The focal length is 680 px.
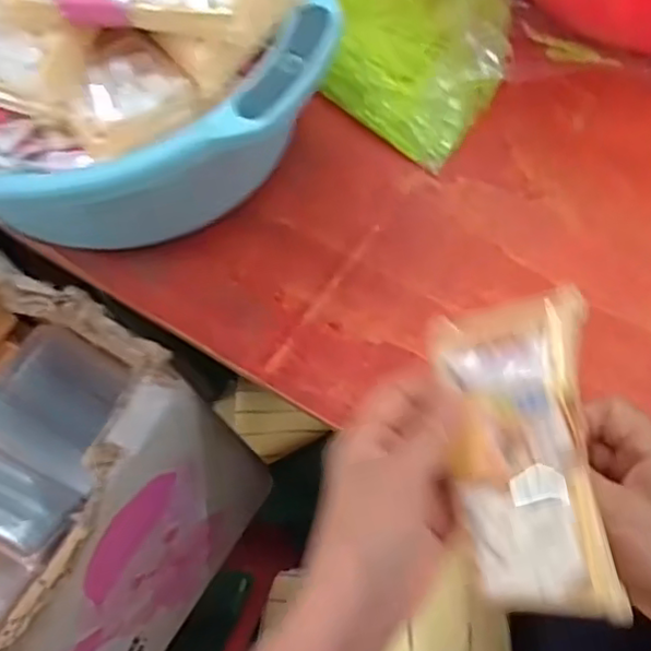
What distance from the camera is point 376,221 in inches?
19.40

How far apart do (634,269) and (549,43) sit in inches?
7.69

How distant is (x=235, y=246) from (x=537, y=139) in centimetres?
22.9

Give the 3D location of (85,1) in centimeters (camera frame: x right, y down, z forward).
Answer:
(-11.7, -16.3, 42.6)

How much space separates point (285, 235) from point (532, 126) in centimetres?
19.6

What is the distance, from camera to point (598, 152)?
497 mm

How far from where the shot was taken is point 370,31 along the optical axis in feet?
1.77

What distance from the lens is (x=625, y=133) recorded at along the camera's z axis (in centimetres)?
50.2

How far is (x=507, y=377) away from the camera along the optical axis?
29.0 centimetres

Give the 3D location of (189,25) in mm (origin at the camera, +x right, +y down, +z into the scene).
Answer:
(-65, -156, 425)

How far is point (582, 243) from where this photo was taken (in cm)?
46.2

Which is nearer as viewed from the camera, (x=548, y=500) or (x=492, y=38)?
(x=548, y=500)

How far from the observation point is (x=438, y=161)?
0.51 metres

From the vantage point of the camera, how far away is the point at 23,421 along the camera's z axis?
1.814 feet

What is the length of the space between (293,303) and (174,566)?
0.863 feet

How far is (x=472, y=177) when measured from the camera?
1.637 ft

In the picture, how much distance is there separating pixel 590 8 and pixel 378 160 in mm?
179

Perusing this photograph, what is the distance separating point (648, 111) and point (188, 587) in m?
0.56

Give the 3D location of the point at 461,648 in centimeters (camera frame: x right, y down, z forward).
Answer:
(9.0, 21.1, 40.4)

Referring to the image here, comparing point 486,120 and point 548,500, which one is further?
point 486,120
